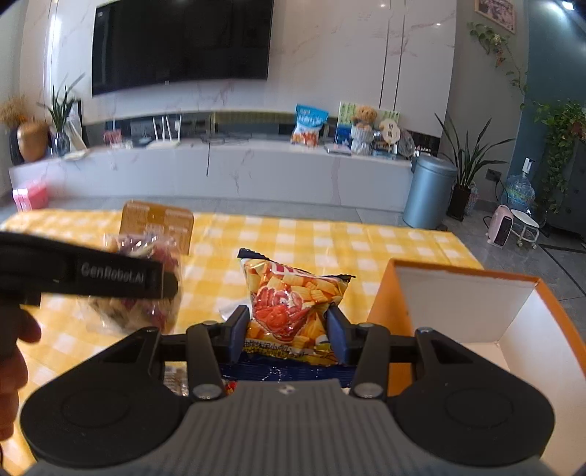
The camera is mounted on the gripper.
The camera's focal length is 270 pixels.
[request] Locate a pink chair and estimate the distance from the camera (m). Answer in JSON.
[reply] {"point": null, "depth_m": null}
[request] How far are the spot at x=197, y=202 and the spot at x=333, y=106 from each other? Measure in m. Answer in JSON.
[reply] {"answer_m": 1.01}
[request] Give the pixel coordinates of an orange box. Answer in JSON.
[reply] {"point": [473, 315]}
